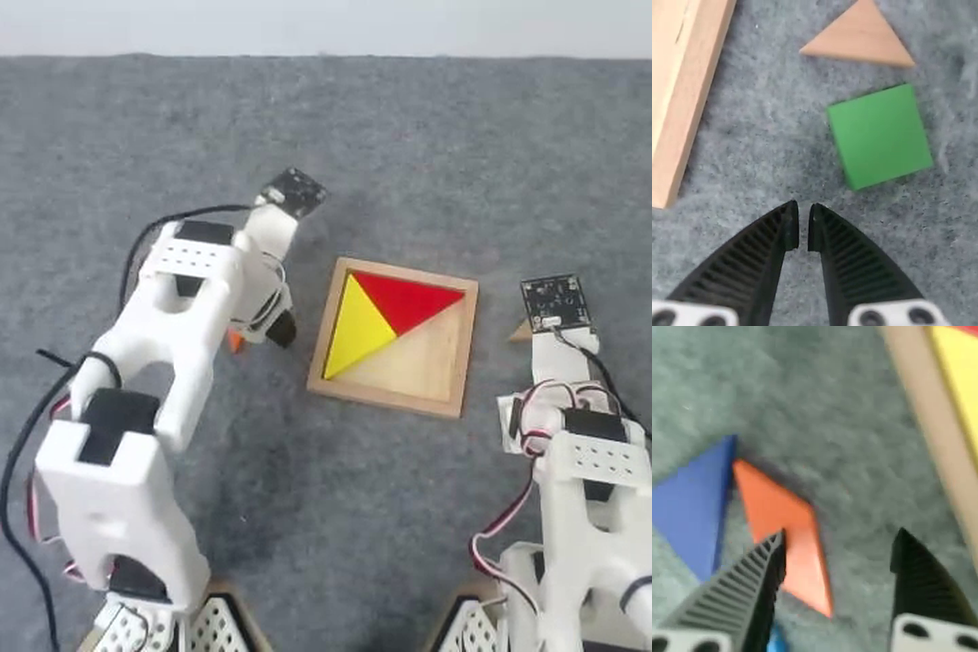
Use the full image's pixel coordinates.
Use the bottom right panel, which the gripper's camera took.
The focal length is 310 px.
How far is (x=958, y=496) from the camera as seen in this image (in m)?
0.115

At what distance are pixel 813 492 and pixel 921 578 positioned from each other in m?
0.049

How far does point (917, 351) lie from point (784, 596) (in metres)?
0.108

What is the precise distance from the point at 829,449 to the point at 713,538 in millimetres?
57

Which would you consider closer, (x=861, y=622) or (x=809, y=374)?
(x=809, y=374)

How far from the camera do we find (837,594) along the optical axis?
13.1 cm

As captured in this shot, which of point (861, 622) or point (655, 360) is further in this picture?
point (861, 622)

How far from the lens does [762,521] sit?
12.0 cm

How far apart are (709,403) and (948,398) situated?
85 mm

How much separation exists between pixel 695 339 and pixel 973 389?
0.319 feet

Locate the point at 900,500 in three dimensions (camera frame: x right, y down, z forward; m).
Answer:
(0.033, 0.004, 0.118)

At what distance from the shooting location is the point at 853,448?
11.4 cm

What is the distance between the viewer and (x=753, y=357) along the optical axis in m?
0.108

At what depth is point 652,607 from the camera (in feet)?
0.455

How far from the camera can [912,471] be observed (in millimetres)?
115

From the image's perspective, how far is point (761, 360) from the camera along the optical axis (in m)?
0.108

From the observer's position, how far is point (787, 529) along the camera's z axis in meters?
0.120

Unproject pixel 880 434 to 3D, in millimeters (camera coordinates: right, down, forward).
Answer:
(24, -20, 112)

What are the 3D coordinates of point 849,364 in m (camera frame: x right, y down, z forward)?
(0.012, -0.043, 0.106)

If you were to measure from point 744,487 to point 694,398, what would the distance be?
37 mm
